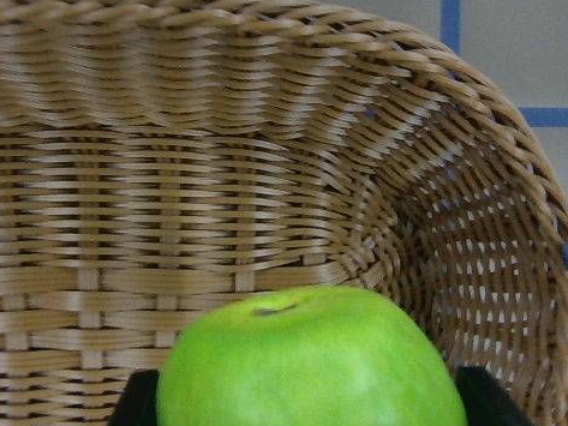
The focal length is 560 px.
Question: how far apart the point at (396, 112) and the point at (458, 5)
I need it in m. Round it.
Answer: 0.09

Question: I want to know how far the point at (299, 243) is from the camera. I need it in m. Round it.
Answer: 0.26

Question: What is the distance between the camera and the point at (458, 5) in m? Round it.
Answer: 0.28

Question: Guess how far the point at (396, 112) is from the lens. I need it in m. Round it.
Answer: 0.23

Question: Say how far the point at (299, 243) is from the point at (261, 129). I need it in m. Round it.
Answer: 0.06

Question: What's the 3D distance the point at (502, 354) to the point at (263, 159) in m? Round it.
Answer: 0.13

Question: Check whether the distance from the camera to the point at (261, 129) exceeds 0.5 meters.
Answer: No

